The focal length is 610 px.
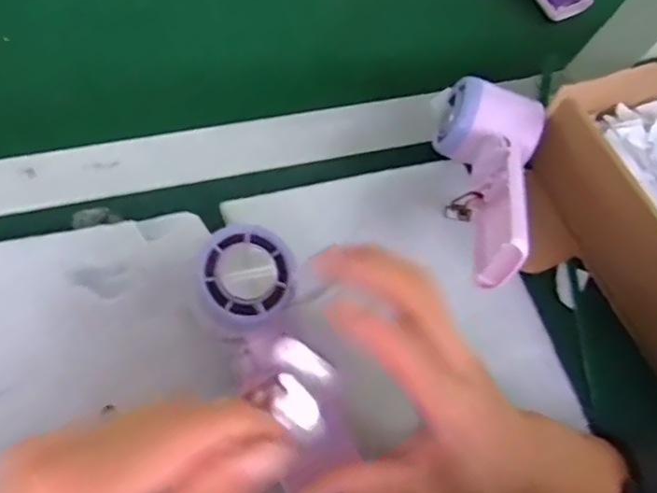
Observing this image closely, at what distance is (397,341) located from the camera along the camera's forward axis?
0.862 ft

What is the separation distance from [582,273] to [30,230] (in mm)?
365

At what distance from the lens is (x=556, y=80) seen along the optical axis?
50.3cm

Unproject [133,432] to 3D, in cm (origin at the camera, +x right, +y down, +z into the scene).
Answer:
(-5.9, 5.5, 17.9)

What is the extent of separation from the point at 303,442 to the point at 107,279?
17.9cm

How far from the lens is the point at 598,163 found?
404 millimetres

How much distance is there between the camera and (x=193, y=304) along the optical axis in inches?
13.67

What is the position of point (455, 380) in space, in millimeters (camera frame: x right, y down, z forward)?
(50, 55, 268)

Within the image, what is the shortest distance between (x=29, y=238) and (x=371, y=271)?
0.741 ft

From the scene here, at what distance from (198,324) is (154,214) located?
8.7cm

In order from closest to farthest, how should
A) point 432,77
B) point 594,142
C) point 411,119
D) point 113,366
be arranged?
point 113,366, point 594,142, point 411,119, point 432,77

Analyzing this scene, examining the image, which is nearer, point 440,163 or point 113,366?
point 113,366

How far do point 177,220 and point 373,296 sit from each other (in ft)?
0.558

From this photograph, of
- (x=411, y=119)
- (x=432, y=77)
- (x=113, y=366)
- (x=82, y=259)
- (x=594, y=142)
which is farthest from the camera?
(x=432, y=77)

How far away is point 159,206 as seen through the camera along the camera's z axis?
38.7 centimetres

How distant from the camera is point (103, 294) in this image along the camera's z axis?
13.67 inches

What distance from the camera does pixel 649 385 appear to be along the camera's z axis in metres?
0.438

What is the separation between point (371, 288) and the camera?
0.261 m

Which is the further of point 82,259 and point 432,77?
point 432,77

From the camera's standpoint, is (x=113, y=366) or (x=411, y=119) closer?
(x=113, y=366)

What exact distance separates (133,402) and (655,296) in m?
0.316

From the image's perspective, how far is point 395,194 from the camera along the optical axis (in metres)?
0.422

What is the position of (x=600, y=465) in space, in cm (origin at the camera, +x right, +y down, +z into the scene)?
(12.6, 10.3, 32.2)
